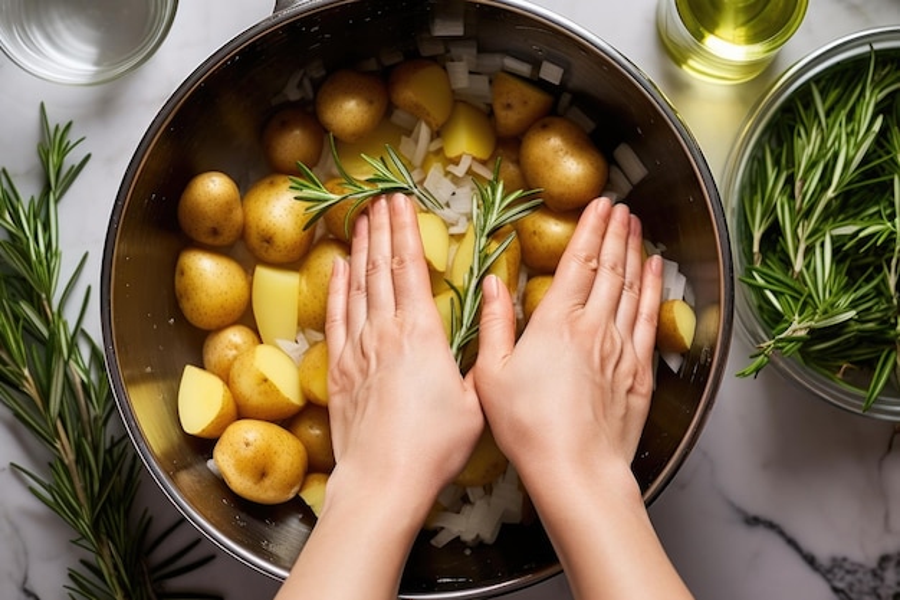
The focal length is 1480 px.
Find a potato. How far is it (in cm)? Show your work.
Position in the image: (562, 163)
Endpoints: (534, 124), (590, 200)
Size in the image = sqrt((590 - 534)**2 + (200 - 124)**2) = 94 px
Physical size ~ 5.1 cm
Depth = focal length * physical size / size in the image = 1480 * 5.1 / 94 = 80.3 cm
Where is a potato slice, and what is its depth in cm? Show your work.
Position in the image: (276, 302)
Endpoints: (273, 266), (275, 344)
Size in the image = sqrt((275 - 273)**2 + (344 - 266)**2) = 78 px
Physical size ~ 4.3 cm
Depth = focal length * physical size / size in the image = 1480 * 4.3 / 78 = 81.6 cm
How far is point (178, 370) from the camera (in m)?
0.817
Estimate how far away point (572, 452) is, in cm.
73.5
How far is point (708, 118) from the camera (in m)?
0.841
